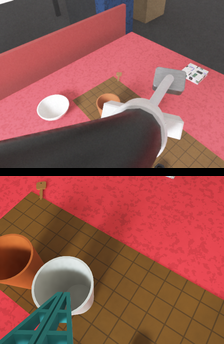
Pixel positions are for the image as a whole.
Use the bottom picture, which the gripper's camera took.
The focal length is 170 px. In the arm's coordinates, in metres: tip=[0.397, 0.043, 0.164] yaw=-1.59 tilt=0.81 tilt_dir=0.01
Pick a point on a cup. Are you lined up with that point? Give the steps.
Cup: pixel (65, 280)
Going straight down, the gripper lands at: (95, 317)
Error right in the picture ≈ -0.049 m
Error up in the picture ≈ 0.052 m
Picture right, in the arm's axes = (cos(yaw), sin(yaw)) = (cos(-1.59), sin(-1.59)) = (-0.019, -1.000)
Picture up, in the arm's axes = (-sin(yaw), cos(yaw)) = (1.000, -0.019)
Move = error right * picture right + error up * picture up = -0.049 * (-0.019, -1.000) + 0.052 * (1.000, -0.019) = (0.053, 0.048) m
Target = tip + move = (0.397, 0.043) + (0.053, 0.048) = (0.450, 0.091) m
Length of the move = sqrt(0.053^2 + 0.048^2) = 0.072 m
Lined up (within 0.02 m)? 0.072 >= 0.02, so no
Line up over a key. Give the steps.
Key: pixel (41, 187)
Going straight down, the gripper lands at: (95, 317)
Error right in the picture ≈ -0.147 m
Error up in the picture ≈ 0.287 m
Picture right, in the arm's axes = (cos(yaw), sin(yaw)) = (cos(-1.59), sin(-1.59)) = (-0.019, -1.000)
Picture up, in the arm's axes = (-sin(yaw), cos(yaw)) = (1.000, -0.019)
Move = error right * picture right + error up * picture up = -0.147 * (-0.019, -1.000) + 0.287 * (1.000, -0.019) = (0.290, 0.142) m
Target = tip + move = (0.397, 0.043) + (0.290, 0.142) = (0.687, 0.185) m
Length of the move = sqrt(0.290^2 + 0.142^2) = 0.323 m
Lined up to begin with (within 0.02 m)? 0.323 >= 0.02, so no
